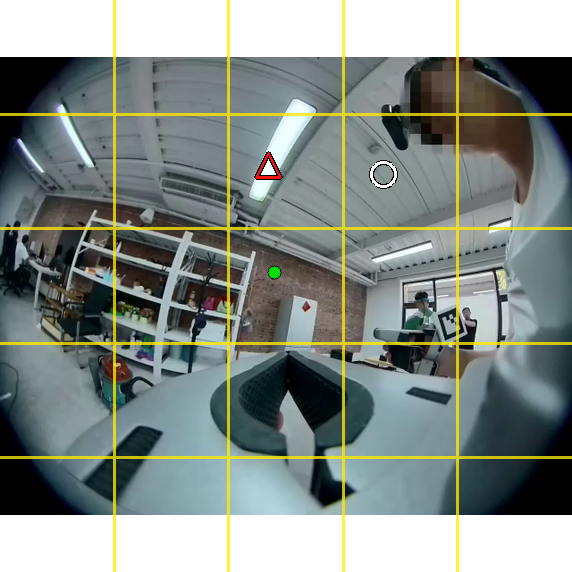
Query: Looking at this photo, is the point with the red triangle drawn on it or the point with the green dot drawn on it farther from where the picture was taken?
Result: the point with the green dot drawn on it
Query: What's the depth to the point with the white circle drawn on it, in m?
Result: 1.16 meters
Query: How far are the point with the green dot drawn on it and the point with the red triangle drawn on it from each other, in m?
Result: 2.01 meters
